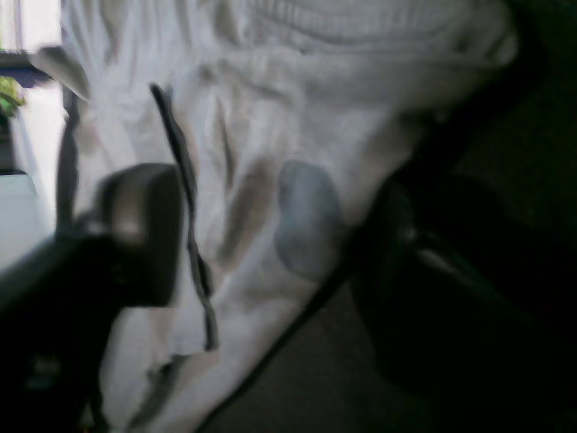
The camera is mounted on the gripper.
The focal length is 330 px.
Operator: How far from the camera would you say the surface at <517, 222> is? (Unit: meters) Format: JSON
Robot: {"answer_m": 0.088}
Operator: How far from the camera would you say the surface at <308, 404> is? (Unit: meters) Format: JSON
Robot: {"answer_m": 0.156}
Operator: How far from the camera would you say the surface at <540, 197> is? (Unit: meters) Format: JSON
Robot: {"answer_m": 0.086}
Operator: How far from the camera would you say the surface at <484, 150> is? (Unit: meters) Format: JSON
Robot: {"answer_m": 0.084}
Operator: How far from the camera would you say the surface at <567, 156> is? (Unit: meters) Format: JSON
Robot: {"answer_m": 0.082}
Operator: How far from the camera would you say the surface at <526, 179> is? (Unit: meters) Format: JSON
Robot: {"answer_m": 0.088}
